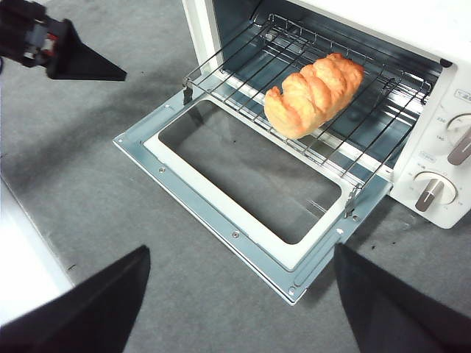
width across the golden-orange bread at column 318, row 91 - 5.5 cm
